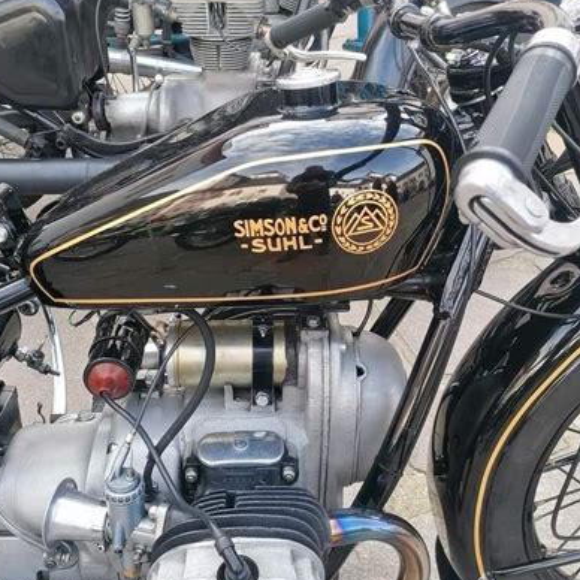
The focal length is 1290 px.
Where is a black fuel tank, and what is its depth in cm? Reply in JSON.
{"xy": [254, 208], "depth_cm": 139.3}
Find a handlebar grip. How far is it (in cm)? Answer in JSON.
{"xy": [529, 102], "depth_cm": 113.8}
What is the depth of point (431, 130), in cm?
143.0
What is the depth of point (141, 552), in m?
1.562
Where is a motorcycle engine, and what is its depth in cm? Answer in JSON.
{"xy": [223, 470], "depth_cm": 153.2}
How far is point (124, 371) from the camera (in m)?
1.545
